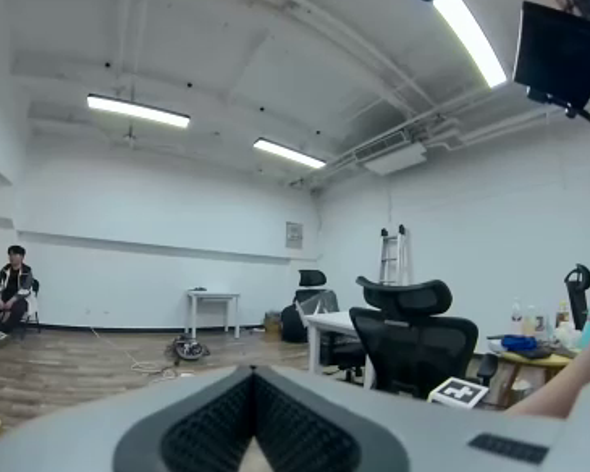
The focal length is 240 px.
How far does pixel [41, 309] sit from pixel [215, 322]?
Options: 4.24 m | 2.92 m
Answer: 2.92 m
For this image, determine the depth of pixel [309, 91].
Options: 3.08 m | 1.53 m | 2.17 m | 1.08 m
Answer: 3.08 m
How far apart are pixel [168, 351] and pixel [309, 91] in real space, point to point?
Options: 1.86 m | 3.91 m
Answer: 3.91 m
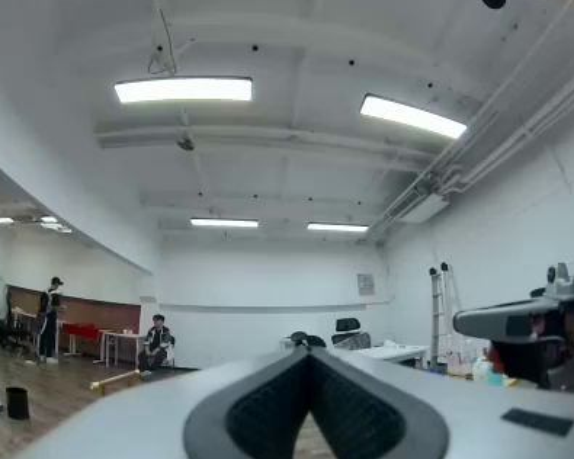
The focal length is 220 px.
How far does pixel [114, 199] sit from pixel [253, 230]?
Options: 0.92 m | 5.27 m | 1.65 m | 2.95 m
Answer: 2.95 m
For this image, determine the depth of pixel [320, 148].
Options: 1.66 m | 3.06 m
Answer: 3.06 m
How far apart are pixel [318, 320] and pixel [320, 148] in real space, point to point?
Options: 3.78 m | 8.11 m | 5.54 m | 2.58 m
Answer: 3.78 m
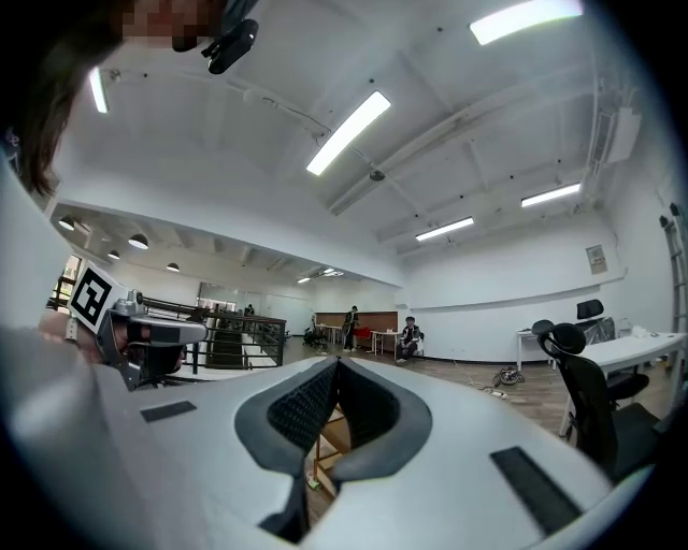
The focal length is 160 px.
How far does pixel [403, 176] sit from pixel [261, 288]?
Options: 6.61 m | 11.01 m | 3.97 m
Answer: 6.61 m
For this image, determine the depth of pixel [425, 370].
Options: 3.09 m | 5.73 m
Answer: 3.09 m
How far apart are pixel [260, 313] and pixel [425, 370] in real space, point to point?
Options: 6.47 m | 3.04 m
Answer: 6.47 m
